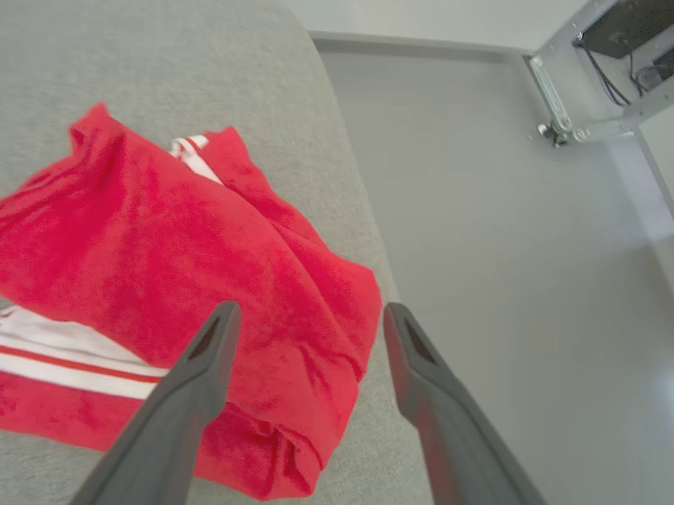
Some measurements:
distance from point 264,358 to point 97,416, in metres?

0.087 m

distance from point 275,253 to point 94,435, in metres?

0.129 m

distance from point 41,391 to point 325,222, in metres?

0.195 m

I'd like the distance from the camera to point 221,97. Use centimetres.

27.0 cm

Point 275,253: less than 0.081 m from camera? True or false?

false

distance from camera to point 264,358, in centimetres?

19.2 cm

